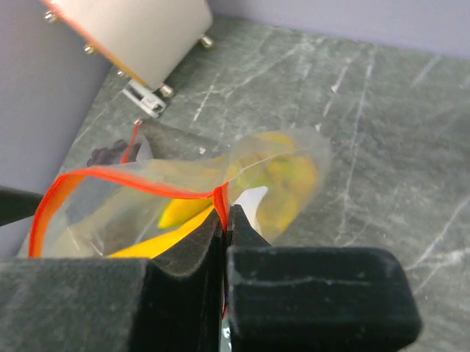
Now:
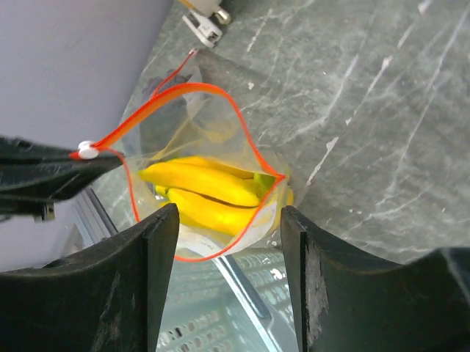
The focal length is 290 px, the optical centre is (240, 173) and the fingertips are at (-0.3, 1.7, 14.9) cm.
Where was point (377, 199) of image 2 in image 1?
[334, 235]
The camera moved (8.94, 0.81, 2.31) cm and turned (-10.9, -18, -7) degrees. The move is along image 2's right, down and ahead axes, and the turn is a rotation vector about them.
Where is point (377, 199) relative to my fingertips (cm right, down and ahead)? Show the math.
Same point in image 1: (334, 235)
Lens distortion: small
Without the rotation = (334, 235) rotated by (10.9, 18, 7) degrees = (439, 203)
Disparity in x = 439 - 377 = 62 px
Pixels from centre = 439 - 240 = 199 px
Depth = (focal length * move right - pixels from centre * move ahead) / disparity = (290 * 8.94 - 199 * 2.31) / 62 = (2592.6 - 459.69) / 62 = 2132.91 / 62 = 34.4 cm
Right of the camera: about 16.4 cm
Down from the camera: about 3.0 cm
Offset = (right, down, depth) - fingertips = (16.4, 3.0, 34.4) - (-0.3, 1.7, 14.9) = (16.7, 1.3, 19.5) cm
Between the fingers? no
